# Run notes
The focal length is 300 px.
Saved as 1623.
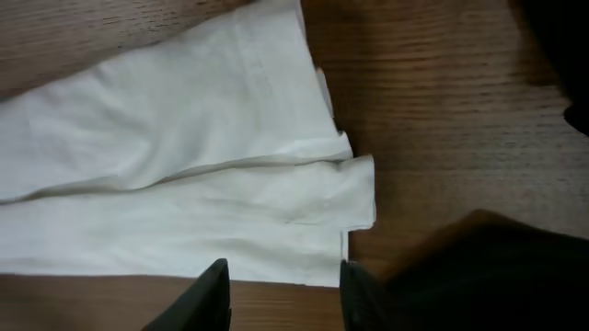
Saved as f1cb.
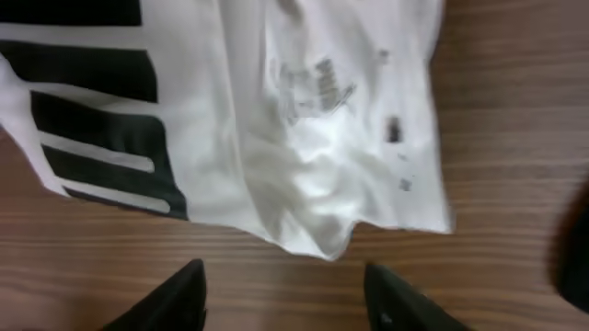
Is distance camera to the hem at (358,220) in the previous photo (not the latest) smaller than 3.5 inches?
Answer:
nope
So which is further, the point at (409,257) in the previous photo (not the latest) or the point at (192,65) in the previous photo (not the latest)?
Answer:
The point at (409,257) in the previous photo (not the latest) sits farther back.
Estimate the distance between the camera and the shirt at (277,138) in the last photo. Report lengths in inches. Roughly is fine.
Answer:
6 inches, roughly.
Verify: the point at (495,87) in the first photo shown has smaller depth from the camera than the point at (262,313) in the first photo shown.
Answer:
yep
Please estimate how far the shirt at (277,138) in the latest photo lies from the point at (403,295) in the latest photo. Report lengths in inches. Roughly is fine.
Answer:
The distance is about 4 inches.
